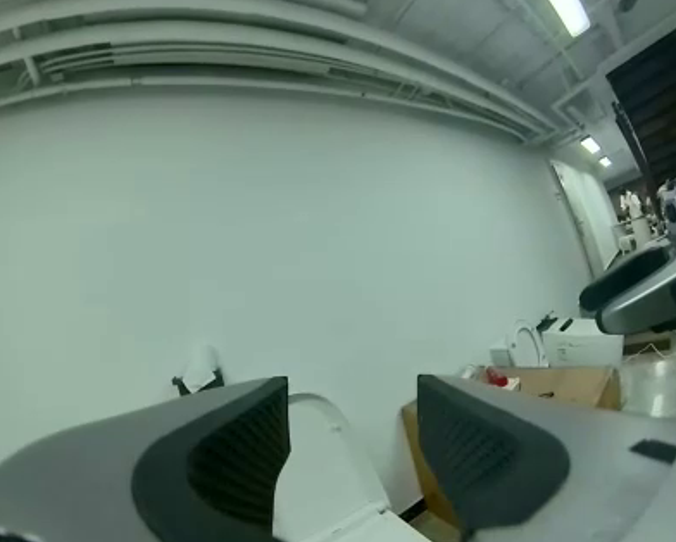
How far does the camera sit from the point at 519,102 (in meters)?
1.911

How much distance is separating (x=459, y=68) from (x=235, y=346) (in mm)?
2235

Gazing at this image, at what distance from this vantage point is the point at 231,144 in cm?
118.7

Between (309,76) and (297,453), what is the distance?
6.580ft

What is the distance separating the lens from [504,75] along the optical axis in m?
1.977

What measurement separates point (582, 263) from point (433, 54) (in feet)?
11.372

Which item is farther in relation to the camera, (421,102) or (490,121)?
(490,121)

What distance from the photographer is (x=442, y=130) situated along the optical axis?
2.006 meters

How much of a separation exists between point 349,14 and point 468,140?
1657 mm

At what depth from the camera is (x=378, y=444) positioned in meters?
1.135

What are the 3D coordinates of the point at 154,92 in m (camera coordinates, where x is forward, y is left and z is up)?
(1.059, 1.001, 0.934)

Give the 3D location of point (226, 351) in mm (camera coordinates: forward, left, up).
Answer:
(989, 444, -323)

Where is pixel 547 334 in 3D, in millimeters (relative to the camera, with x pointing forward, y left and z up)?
(1794, -1747, -559)

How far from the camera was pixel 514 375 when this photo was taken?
3.688ft

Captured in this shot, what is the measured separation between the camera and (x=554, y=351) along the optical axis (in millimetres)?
1735

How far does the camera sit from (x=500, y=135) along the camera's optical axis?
259.5 centimetres

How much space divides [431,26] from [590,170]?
5769 millimetres

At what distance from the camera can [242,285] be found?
1068 mm

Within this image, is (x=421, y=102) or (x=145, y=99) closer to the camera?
(x=145, y=99)

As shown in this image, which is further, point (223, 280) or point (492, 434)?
point (223, 280)

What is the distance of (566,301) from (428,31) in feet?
9.885

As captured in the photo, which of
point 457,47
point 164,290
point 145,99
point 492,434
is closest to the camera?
point 492,434

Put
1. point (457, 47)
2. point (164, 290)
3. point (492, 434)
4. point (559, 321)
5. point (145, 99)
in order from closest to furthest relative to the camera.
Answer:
point (492, 434) < point (164, 290) < point (145, 99) < point (457, 47) < point (559, 321)
